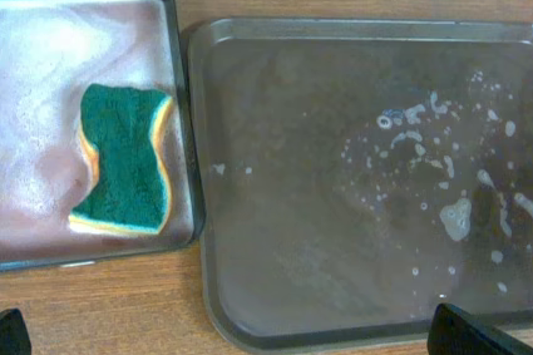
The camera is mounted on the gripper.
How far am I from the sponge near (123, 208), measured at the fingertips? No need to be exact.
Answer: 20 cm.
